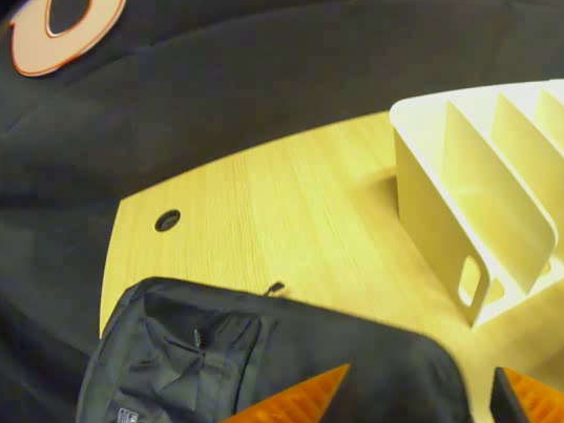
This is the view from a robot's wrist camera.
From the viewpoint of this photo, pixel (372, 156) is 58 centimetres away.
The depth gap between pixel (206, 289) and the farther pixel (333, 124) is 28 centimetres.
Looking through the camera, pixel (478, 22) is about 51 centimetres away.
